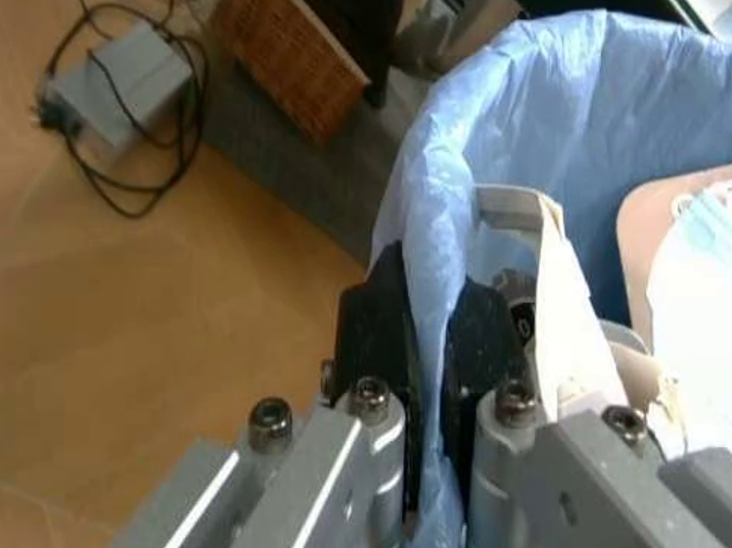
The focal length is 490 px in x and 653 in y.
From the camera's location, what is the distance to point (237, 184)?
102.7 cm

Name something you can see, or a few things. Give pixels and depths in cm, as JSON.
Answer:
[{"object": "bin", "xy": [574, 106], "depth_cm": 14.9}]

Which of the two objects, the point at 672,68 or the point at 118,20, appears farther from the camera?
the point at 118,20

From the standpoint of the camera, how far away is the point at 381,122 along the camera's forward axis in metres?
1.246

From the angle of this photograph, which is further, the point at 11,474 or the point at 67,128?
the point at 67,128

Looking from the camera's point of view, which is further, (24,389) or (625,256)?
(24,389)

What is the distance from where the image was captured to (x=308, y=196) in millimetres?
1067

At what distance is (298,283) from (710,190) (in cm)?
89.2

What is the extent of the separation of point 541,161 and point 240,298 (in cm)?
81.9

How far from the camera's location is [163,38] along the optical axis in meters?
1.056

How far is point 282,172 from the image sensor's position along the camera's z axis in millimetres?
1042

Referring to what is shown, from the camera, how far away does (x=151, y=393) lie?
29.98 inches

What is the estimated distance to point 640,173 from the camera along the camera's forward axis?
17.2cm

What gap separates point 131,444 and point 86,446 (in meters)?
0.059

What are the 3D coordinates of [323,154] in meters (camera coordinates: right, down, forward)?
(-0.094, -0.196, 1.062)

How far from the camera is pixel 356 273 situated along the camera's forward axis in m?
1.121

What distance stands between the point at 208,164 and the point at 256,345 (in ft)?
1.017

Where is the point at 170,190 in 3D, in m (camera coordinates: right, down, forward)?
(-0.369, -0.119, 0.925)
